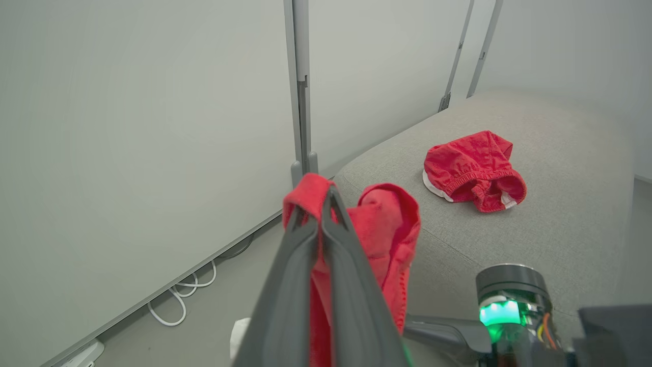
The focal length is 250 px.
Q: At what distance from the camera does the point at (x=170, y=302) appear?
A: 68.6 cm, roughly.
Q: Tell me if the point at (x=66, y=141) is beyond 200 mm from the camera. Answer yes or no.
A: yes
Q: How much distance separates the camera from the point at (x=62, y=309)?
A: It's about 48.2 cm away.
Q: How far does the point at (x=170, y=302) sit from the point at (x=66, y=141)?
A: approx 50.8 cm
